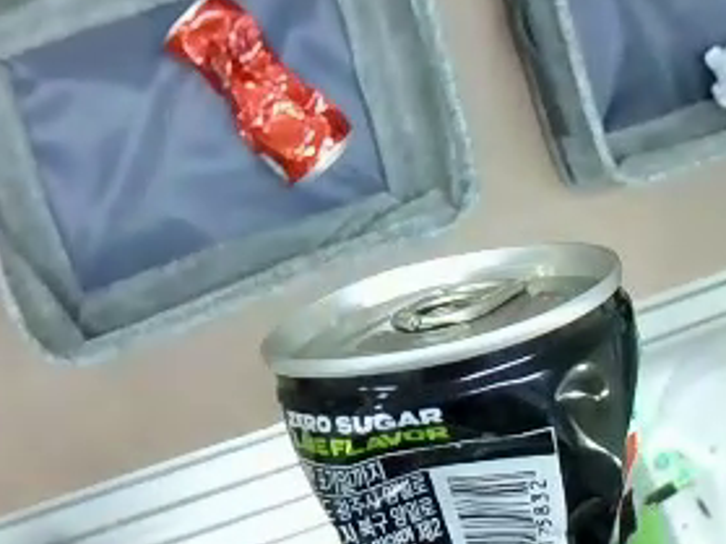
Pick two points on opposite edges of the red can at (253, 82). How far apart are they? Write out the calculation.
True size ≈ 12.7 cm
Endpoints: (186, 10), (329, 165)
Size in the image = √((329 − 186)² + (165 − 10)²) = 211 px
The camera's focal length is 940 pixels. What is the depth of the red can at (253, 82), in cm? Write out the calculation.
Depth = focal length × true size ÷ size in the image = 940 × 12.7 ÷ 211 = 56.6 cm
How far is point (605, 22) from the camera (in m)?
0.65
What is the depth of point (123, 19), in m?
0.55
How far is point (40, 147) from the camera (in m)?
0.54
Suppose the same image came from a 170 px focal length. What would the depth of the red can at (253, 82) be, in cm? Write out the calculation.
Depth = focal length × true size ÷ size in the image = 170 × 12.7 ÷ 211 = 10.2 cm
